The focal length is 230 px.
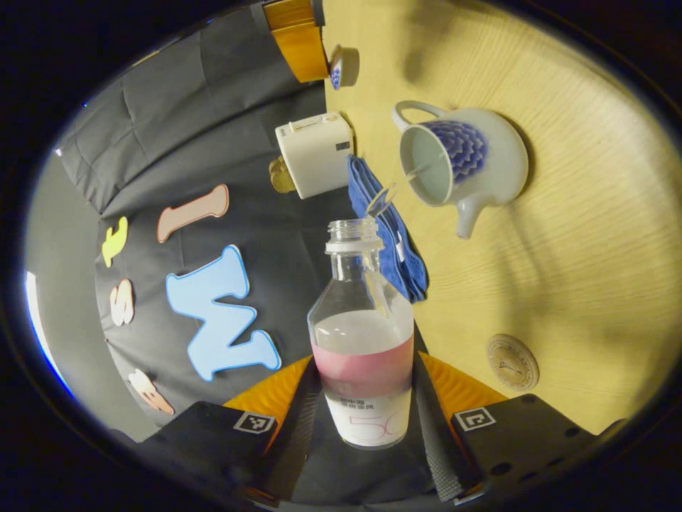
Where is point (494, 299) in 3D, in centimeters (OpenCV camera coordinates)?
(17.1, 5.5, 20.9)

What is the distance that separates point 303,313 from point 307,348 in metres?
0.112

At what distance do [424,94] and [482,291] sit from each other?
268 millimetres

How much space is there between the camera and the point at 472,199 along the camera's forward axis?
118mm

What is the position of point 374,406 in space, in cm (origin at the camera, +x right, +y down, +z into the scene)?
(1.7, 9.6, 10.1)

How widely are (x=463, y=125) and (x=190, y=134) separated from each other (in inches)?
33.51

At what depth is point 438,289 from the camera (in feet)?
1.180

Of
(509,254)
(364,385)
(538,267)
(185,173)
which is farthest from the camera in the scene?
(185,173)

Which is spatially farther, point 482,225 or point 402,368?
point 482,225

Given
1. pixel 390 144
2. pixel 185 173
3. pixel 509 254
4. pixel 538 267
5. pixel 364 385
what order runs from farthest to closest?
pixel 185 173 → pixel 390 144 → pixel 509 254 → pixel 538 267 → pixel 364 385

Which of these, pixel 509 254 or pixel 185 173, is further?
pixel 185 173

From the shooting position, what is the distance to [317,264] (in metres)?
0.624

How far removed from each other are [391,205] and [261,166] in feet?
1.780

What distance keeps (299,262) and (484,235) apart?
50.1 cm

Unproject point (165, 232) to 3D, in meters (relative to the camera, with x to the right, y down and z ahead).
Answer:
(-0.657, -0.099, 0.655)

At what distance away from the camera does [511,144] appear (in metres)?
0.095

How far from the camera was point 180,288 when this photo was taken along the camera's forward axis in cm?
60.3

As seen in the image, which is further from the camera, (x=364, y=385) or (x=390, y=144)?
(x=390, y=144)

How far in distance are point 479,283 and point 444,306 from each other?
140 mm

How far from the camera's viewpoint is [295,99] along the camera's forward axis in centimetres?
61.0

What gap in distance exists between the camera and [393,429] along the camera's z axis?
0.355ft

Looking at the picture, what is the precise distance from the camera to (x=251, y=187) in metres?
0.691

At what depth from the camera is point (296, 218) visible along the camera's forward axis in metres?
0.658
